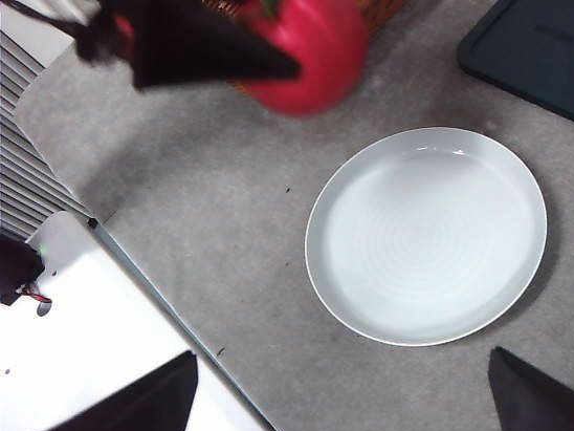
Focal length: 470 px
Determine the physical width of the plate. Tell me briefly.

roughly 18.6 cm

